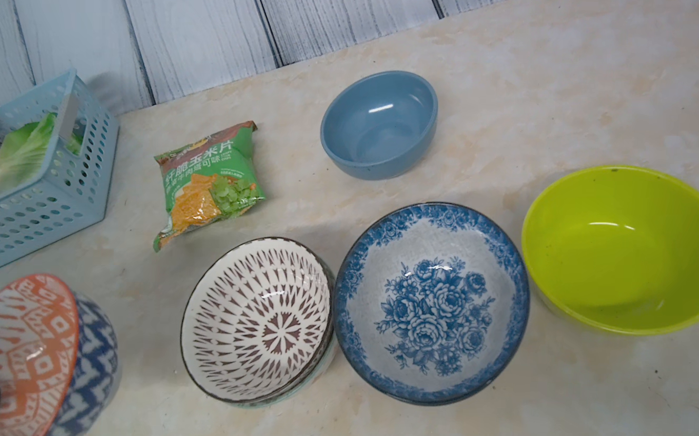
The distance separating the orange-geometric bowl at (9, 366) and point (520, 83) is roughly 19 inches.
The distance separating the grey-green-rimmed bowl at (306, 374) and point (360, 251) is roughly 3 inches.
The distance separating point (136, 109) and point (279, 214) is roughly 15 inches.
The distance separating point (82, 54) and point (53, 294) is roughly 17 inches.
The grey-green-rimmed bowl at (306, 374) appears at a camera distance of 9 inches.
Taking the orange-geometric bowl at (9, 366) as the reference, point (279, 214) is farther away by 5 inches.
The photo places point (82, 54) at a depth of 22 inches.
